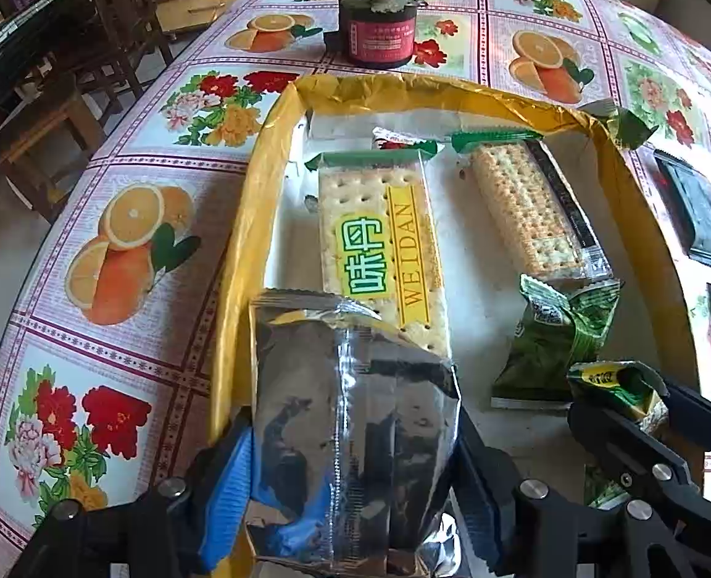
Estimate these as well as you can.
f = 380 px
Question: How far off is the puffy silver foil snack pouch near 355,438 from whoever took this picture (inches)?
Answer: about 3.7 inches

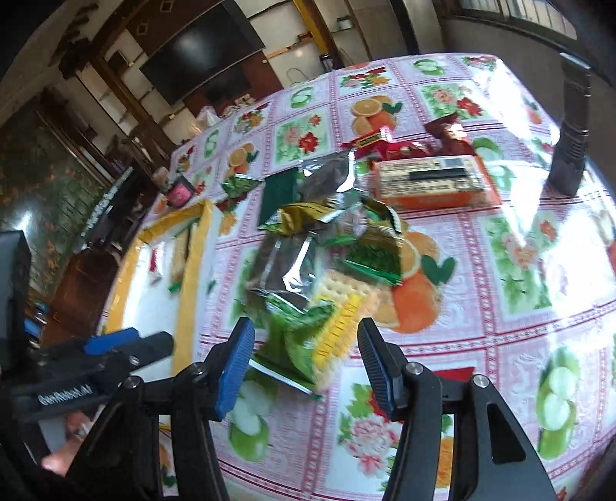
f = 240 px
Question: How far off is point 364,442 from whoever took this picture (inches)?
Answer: about 4.7 inches

